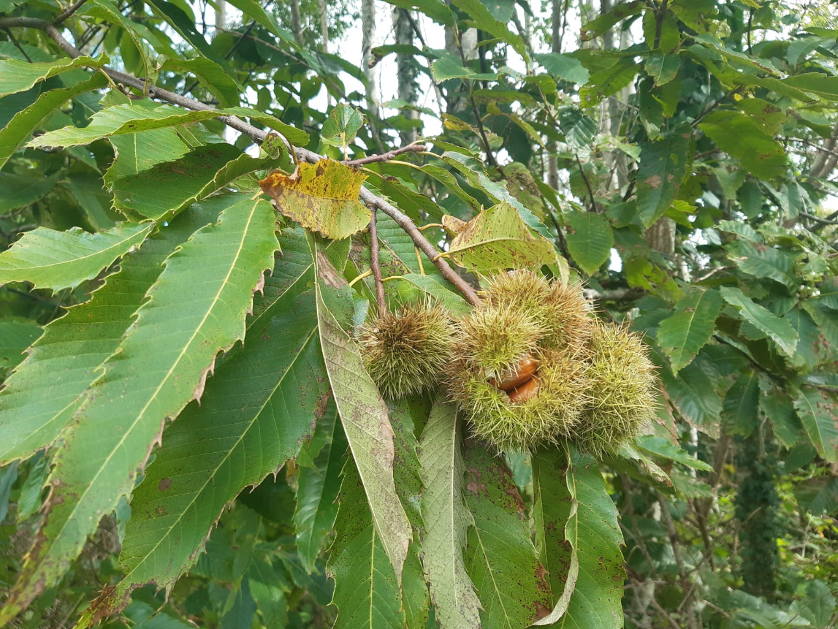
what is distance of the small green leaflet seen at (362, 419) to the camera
0.325 meters
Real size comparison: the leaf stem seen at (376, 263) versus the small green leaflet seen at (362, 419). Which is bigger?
the small green leaflet
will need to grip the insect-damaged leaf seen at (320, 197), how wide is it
0.035 meters
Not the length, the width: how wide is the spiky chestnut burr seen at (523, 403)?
0.063 meters
